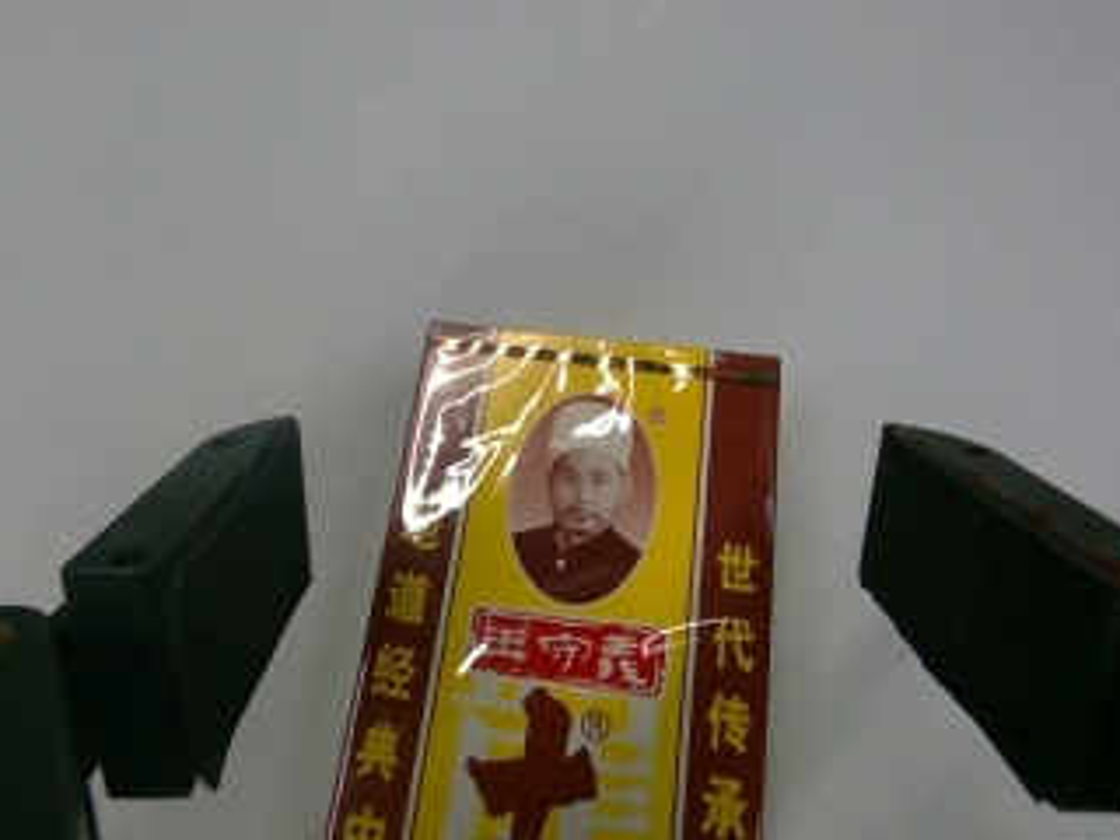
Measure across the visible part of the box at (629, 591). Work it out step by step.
Real span ≈ 5.7 cm
Edge pixels: (380, 581), (771, 598)
Apparent span = √((771 - 380)² + (598 - 581)²) = 391 px
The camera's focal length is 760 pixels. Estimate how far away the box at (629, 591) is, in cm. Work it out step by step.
Distance = focal length × real span / apparent span = 760 × 5.7 / 391 = 11.1 cm
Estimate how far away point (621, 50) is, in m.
0.17
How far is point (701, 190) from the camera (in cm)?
16.1
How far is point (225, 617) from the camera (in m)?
0.07
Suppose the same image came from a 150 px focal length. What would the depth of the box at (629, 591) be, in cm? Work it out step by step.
Distance = focal length × real span / apparent span = 150 × 5.7 / 391 = 2.2 cm
